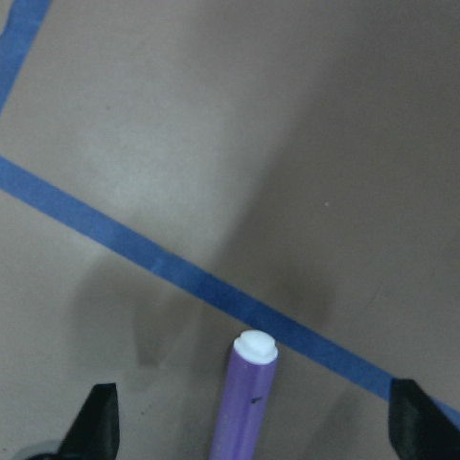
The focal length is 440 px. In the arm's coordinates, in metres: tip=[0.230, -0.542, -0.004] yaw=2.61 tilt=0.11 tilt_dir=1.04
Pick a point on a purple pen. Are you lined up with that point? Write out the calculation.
Purple pen: at (244, 407)
Going straight down, the gripper lands at: (250, 391)
Error right in the picture ≈ -0.002 m
Error up in the picture ≈ 0.000 m
Picture right, in the arm's axes = (cos(yaw), sin(yaw)) = (cos(2.61), sin(2.61)) = (-0.862, 0.507)
Picture up, in the arm's axes = (-sin(yaw), cos(yaw)) = (-0.507, -0.862)
Move = error right × picture right + error up × picture up = -0.002 × (-0.862, 0.507) + 0.000 × (-0.507, -0.862) = (0.002, -0.001) m
Target = tip + move = (0.230, -0.542) + (0.002, -0.001) = (0.232, -0.543) m
Distance to move = √(0.002² + (-0.001)²) = 0.002 m
Lined up (within 0.02 m)? 0.002 < 0.02, so yes
